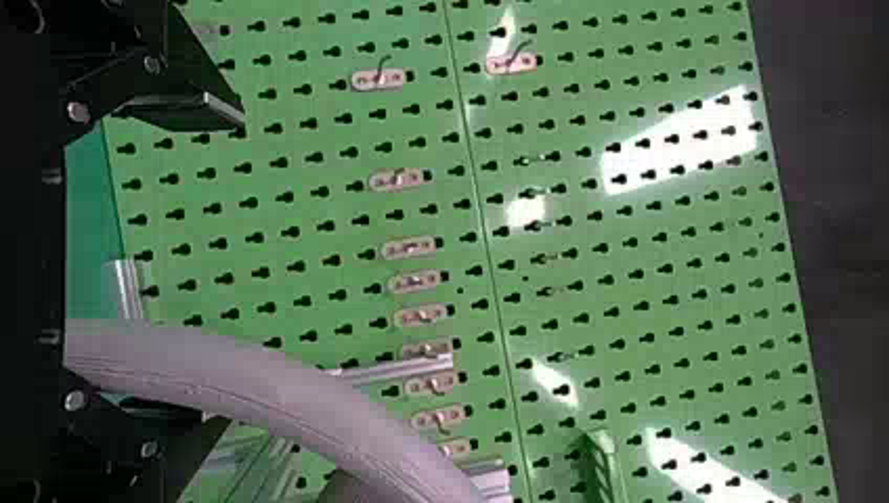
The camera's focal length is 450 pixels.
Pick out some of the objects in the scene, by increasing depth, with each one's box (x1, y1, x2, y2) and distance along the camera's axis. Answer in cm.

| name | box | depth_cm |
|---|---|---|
| green metal bracket | [579, 430, 629, 503] | 64.0 |
| green perforated metal panel | [109, 0, 837, 503] | 69.6 |

